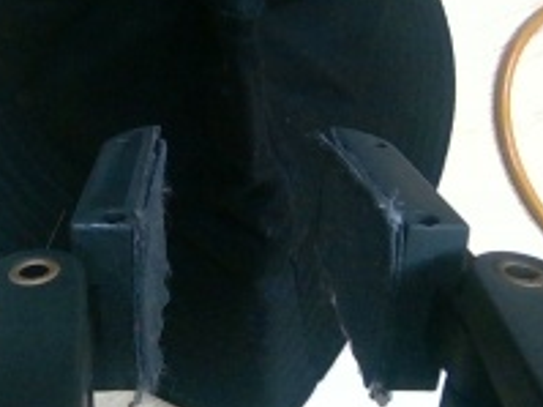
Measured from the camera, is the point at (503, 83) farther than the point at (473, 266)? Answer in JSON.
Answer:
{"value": true}
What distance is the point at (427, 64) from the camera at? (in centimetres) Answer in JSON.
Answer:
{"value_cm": 26.9}
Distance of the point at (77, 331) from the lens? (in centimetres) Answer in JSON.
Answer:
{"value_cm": 6.2}
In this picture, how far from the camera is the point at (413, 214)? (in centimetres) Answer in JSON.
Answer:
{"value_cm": 8.2}
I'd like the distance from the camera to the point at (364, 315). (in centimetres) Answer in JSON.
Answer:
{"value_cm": 9.1}
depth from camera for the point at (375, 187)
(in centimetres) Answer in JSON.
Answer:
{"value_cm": 8.9}
